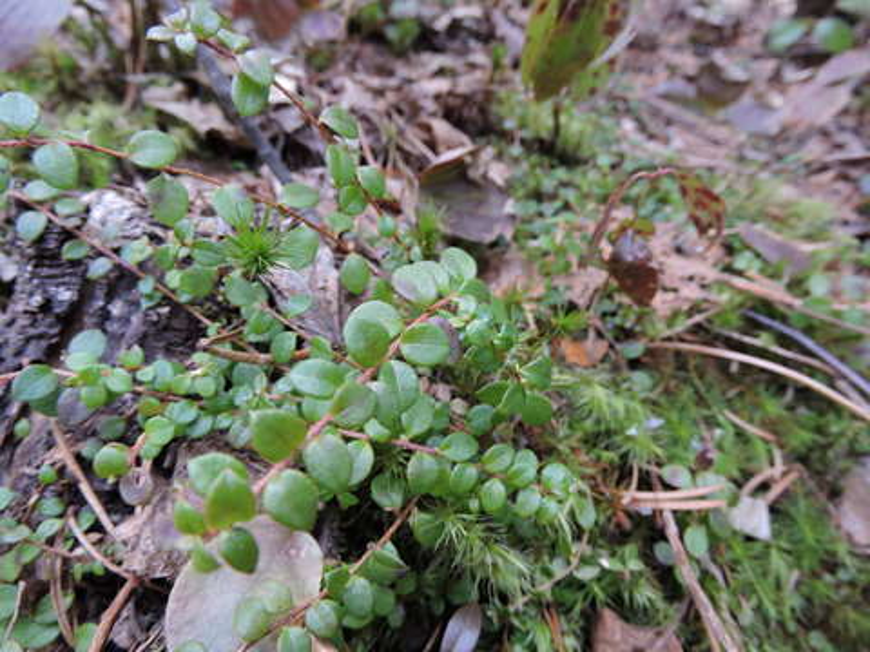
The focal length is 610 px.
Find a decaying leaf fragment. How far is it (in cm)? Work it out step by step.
Position in the image: (633, 267)
Edges: (626, 230), (646, 305)
Span in the image = √((646 - 626)² + (305 - 230)²) = 78 px
Actual span ≈ 1.9 cm
Distance = focal length × actual span / span in the image = 610 × 1.9 / 78 = 14.9 cm
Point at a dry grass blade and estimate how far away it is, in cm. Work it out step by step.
Position in the image: (82, 480)
Edges: (51, 421), (115, 538)
Span in the image = √((115 - 51)² + (538 - 421)²) = 133 px
Actual span ≈ 2.7 cm
Distance = focal length × actual span / span in the image = 610 × 2.7 / 133 = 12.4 cm
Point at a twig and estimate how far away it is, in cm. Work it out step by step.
Position in the image: (109, 256)
Edges: (13, 191), (211, 323)
Span in the image = √((211 - 13)² + (323 - 191)²) = 238 px
Actual span ≈ 5.1 cm
Distance = focal length × actual span / span in the image = 610 × 5.1 / 238 = 13.1 cm
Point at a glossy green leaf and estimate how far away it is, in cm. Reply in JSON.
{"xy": [292, 500], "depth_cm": 8.5}
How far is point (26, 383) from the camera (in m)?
0.112
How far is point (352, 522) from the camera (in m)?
0.122
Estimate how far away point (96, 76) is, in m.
0.199
